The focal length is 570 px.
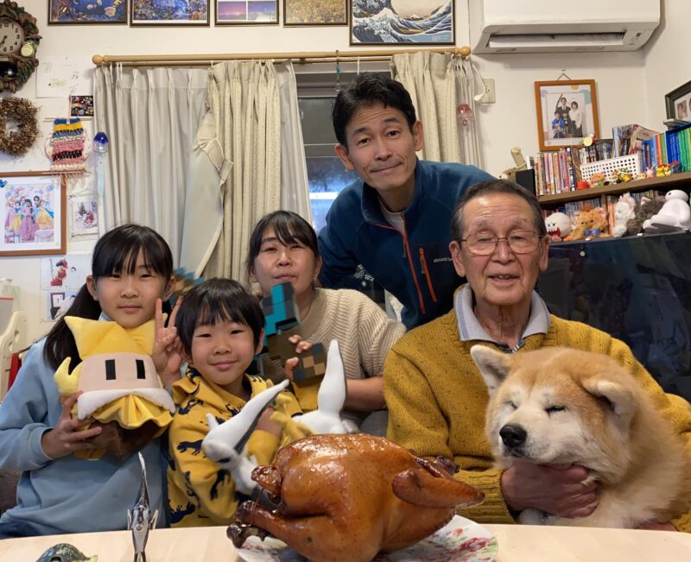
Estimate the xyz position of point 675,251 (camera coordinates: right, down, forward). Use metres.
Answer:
(1.37, -0.12, 2.38)

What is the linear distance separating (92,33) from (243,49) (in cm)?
89

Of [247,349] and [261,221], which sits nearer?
[247,349]

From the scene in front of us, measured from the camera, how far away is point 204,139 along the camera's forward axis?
3.29 metres

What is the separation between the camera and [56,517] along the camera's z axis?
4.01ft

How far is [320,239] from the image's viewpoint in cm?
219

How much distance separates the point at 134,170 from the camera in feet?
11.0

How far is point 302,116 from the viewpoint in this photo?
3.63m

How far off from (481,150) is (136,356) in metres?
2.74

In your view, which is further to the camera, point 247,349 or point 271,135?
point 271,135

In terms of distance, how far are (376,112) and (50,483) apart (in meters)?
1.31

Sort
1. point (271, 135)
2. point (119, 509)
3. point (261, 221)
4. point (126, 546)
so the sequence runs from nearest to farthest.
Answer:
1. point (126, 546)
2. point (119, 509)
3. point (261, 221)
4. point (271, 135)

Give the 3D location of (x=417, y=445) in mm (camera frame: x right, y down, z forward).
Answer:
(146, 335, 1165)

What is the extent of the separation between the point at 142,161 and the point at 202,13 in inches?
38.5

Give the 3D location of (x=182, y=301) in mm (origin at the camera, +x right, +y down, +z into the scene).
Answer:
(-394, 50, 1389)

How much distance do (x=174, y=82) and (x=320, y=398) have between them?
2.88 metres

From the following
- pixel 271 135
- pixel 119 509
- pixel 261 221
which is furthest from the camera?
pixel 271 135

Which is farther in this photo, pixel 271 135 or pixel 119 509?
pixel 271 135

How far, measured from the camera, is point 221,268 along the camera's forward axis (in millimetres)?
3275

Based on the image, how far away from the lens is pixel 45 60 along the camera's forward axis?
11.1ft

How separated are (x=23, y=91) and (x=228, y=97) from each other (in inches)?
47.8

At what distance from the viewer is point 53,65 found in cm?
339

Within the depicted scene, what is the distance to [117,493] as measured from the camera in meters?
1.25
